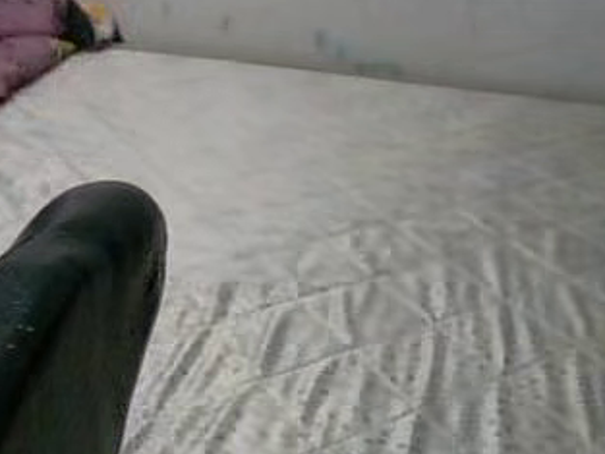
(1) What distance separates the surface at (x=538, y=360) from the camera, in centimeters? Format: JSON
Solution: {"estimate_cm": 73.8}
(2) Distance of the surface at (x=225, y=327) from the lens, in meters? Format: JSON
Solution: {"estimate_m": 0.774}
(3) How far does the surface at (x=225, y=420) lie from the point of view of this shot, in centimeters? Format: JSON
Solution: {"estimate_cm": 66.3}
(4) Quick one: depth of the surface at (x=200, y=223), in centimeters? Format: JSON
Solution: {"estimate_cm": 95.2}
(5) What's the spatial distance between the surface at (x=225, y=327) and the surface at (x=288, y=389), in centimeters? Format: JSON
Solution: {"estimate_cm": 10.9}
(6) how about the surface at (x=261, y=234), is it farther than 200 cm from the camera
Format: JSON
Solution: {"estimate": false}
